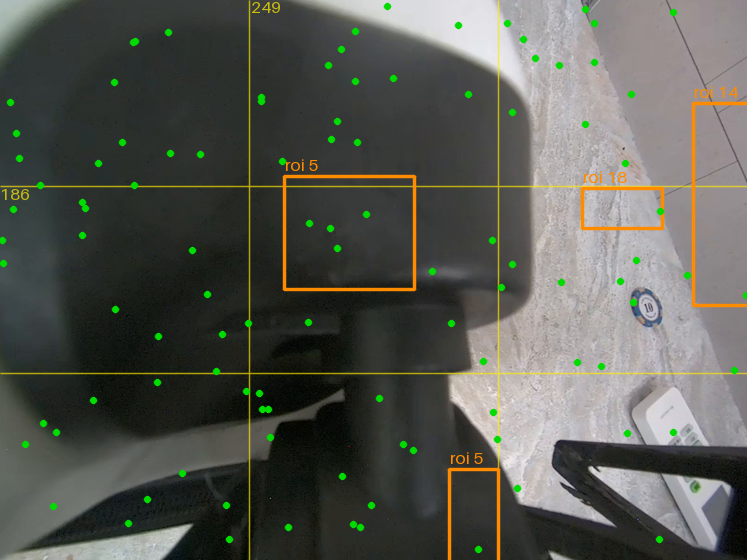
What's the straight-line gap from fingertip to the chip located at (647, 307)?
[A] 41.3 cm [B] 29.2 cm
[A] 41.3 cm
